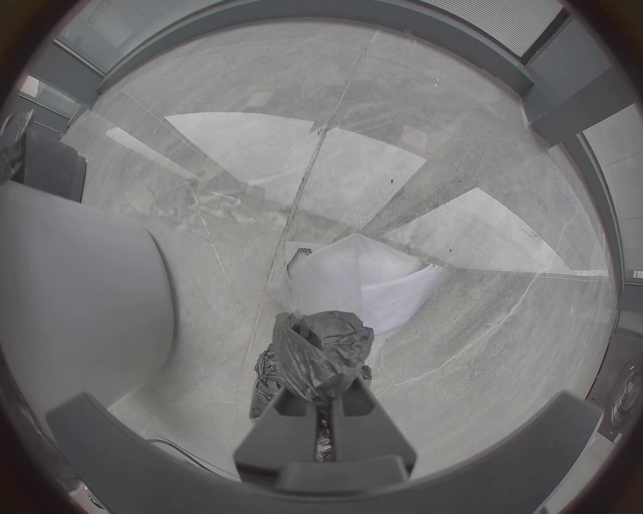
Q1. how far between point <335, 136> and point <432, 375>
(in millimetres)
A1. About 238 millimetres

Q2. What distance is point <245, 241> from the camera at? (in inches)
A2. About 5.5 inches

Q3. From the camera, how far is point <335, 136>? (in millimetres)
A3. About 136 millimetres

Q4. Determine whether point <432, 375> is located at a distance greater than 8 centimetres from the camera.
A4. Yes

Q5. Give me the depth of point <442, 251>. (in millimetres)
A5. About 128 millimetres

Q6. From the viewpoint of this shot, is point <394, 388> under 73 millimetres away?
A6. No

